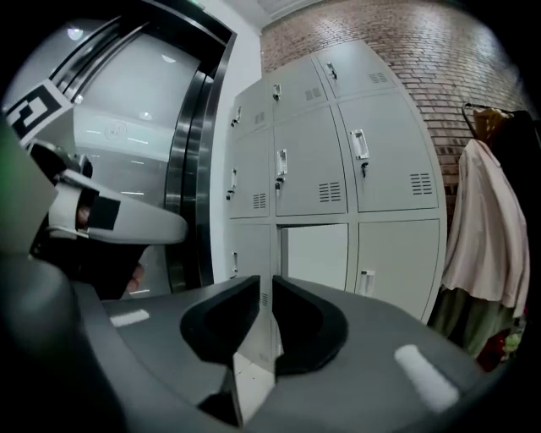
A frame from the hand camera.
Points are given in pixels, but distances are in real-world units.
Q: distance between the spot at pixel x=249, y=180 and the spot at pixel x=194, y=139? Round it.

17in

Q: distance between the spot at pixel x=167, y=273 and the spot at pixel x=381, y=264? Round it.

38in

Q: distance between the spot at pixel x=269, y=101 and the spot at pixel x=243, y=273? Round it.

35in

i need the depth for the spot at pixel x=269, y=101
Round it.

21in

